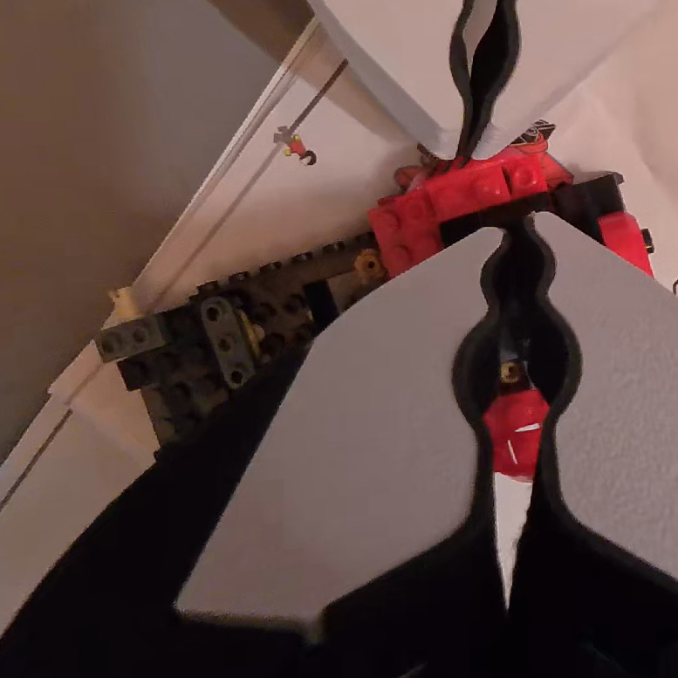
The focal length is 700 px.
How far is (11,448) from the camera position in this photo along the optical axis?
22.5 centimetres

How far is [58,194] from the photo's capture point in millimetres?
197

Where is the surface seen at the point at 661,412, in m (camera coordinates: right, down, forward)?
(0.039, 0.009, 0.078)

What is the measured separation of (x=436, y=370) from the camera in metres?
0.092

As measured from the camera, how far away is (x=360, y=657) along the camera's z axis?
0.070 metres

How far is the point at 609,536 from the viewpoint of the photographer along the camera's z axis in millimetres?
67

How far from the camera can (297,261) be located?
0.565 ft

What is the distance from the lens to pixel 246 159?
0.584 feet

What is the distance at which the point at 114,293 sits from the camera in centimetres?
18.4

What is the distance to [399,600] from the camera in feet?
0.228
